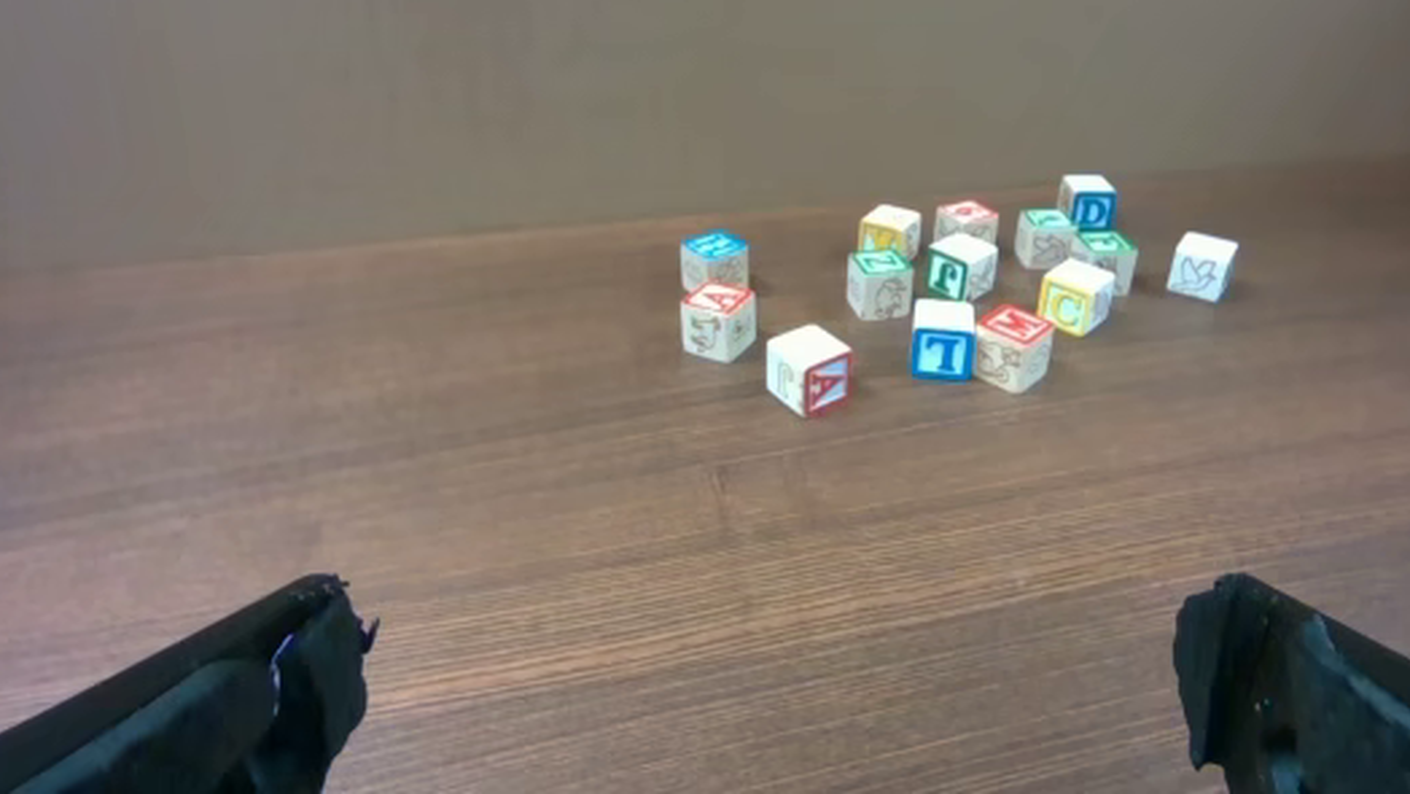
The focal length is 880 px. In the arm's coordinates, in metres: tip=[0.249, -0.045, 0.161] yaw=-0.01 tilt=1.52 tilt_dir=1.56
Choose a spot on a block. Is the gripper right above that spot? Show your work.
Block: pixel (811, 359)
Spot straight below the gripper: below the picture
Offset right in the picture ≈ 0.012 m
Offset up in the picture ≈ 0.279 m
Picture right, in the arm's axes = (cos(yaw), sin(yaw)) = (cos(-0.01), sin(-0.01)) = (1.000, -0.010)
Picture up, in the arm's axes = (-sin(yaw), cos(yaw)) = (0.010, 1.000)
Move = offset right · picture right + offset up · picture up = 0.012 · (1.000, -0.010) + 0.279 · (0.010, 1.000) = (0.015, 0.279) m
Target = tip + move = (0.249, -0.045) + (0.015, 0.279) = (0.264, 0.234) m
Length of the move = √(0.015² + 0.279²) = 0.279 m
Lined up (within 0.02 m)? 0.279 ≥ 0.02, so no
